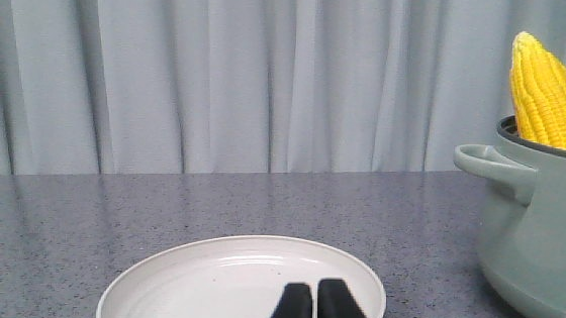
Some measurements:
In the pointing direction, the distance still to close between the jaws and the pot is 170 mm.
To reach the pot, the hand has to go right.
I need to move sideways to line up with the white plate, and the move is 87 mm left.
